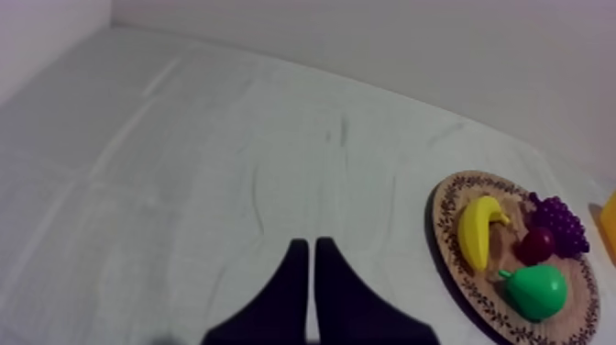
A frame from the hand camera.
Find the real distance, not the image one, between the board at (446,197) and the spot at pixel (527,275). Write numbers in words. Sixteen centimetres
Distance of the pear at (535,291) from camera < 10 centimetres? Nope
What is the true 3D distance from the pear at (535,291) to the spot at pixel (123,24)? Write numbers in words. Eighty-three centimetres
Is it the board at (446,197) or the spot at pixel (230,84) that's closer to the camera? The board at (446,197)
Identify the one closer to the camera: the spot at pixel (82,152) or the spot at pixel (123,24). The spot at pixel (82,152)
What's the z-distance of the spot at pixel (132,236) from the camera? Write numbers in words. Thirty-one centimetres
The spot at pixel (557,108) — depth? Write numbers in words. Sixty-five centimetres
